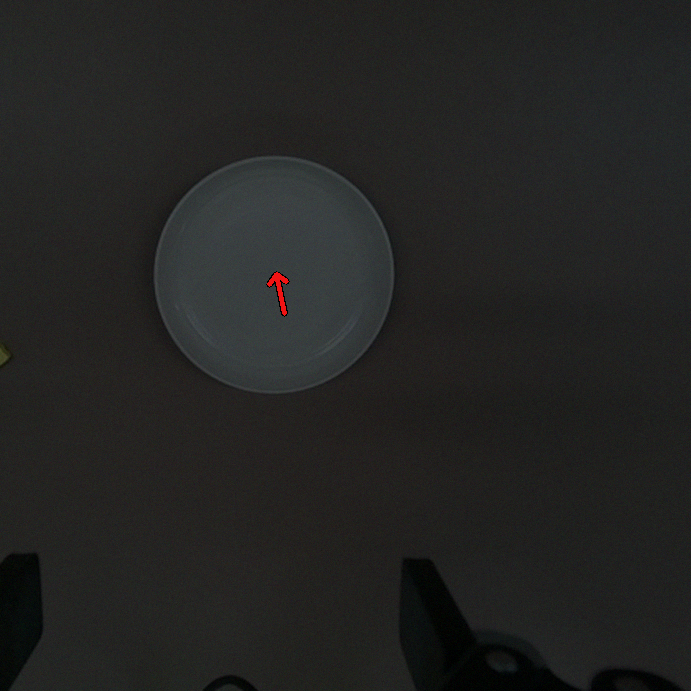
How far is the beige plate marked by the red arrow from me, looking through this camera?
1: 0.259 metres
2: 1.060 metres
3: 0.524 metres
3: 0.524 metres
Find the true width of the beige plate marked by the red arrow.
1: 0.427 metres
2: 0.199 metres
2: 0.199 metres
